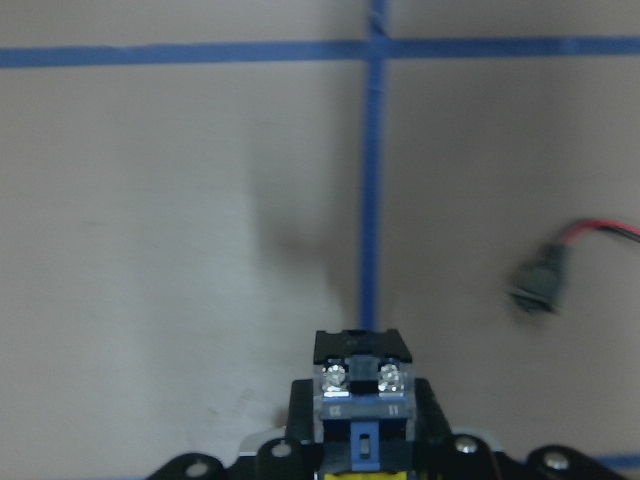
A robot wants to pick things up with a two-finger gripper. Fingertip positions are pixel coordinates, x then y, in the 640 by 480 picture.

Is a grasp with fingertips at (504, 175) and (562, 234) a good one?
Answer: No

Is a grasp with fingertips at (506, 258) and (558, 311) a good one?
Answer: Yes

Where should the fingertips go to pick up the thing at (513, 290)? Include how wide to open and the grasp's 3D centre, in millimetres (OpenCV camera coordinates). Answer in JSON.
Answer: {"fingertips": [[512, 253], [561, 309]], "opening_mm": 43, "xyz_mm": [117, 22, 254]}

